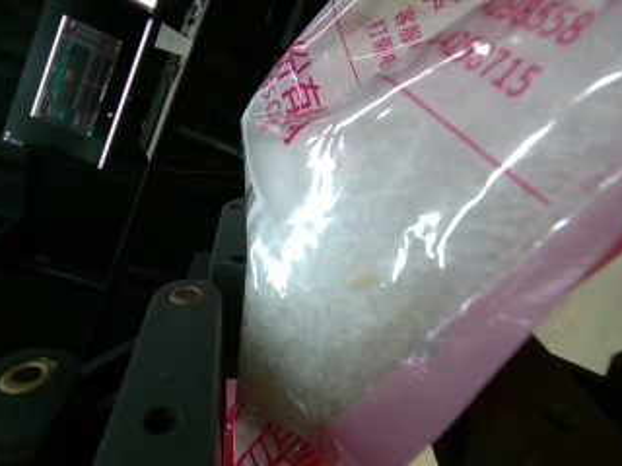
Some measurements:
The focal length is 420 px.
- When you look at this photo, can you tell me which of the two, pixel [117, 167] or pixel [591, 113], is positioned farther away from the camera that took it? Tell me briefly.
- Pixel [117, 167], it's more distant.
- What distance separates pixel [51, 371] from pixel [117, 167], in inches? Tell me briefly.
- Estimated: 71.4 in.
- How far are pixel [486, 257] and pixel [374, 59] from each other, in inches? Tell me briefly.
- Around 2.8 in.
- Distance from camera to pixel [74, 43] minus distance to pixel [321, 224]: what is it, in inches? Tell me briefly.
- Around 56.5 in deeper.
- How far is pixel [321, 224] from pixel [74, 43], in inches? Tell me briefly.
- Close to 72.2 in.
- i need the depth for pixel [51, 371]
Report lengths in inches. Tell me briefly.
- The depth is 2.2 in.
